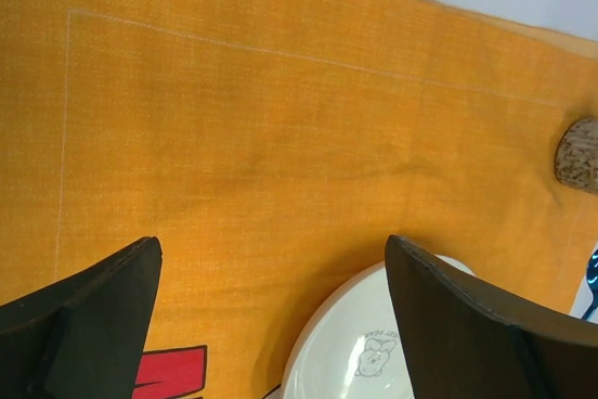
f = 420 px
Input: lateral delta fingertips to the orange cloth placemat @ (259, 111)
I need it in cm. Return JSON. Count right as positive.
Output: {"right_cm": -0.8}
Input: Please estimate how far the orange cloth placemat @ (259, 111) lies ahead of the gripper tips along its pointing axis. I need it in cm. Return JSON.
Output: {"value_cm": 11.5}
